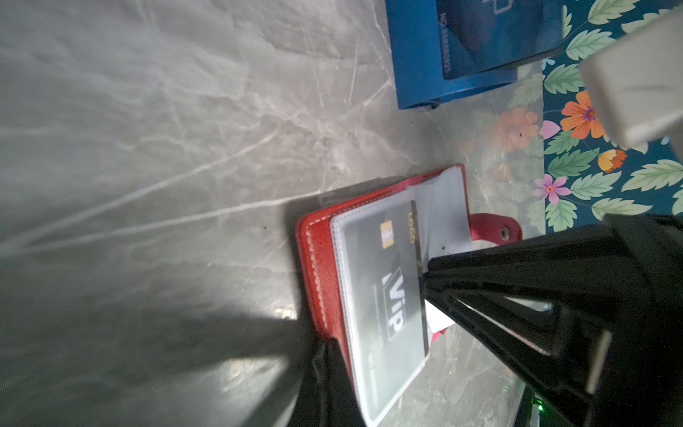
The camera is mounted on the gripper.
From the viewpoint of this photo, the blue card rack located at column 417, row 56 is 12.5 cm away.
The 3D distance between the blue card rack located at column 417, row 56 and pixel column 592, row 198 comes to 59.2 cm.
Pixel column 171, row 295 is at a depth of 6.4 cm.
The distance between the lens and pixel column 530, row 102 is 36.6 cm.
